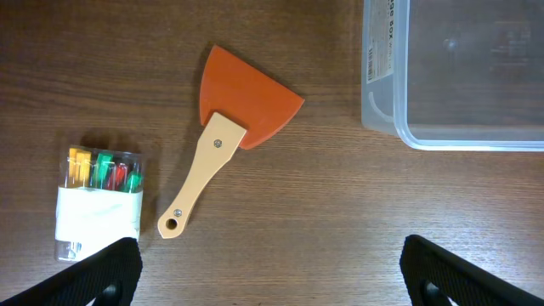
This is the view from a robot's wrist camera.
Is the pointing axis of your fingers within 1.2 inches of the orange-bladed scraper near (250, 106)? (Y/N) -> Y
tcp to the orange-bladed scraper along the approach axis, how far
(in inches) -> 7.0 inches
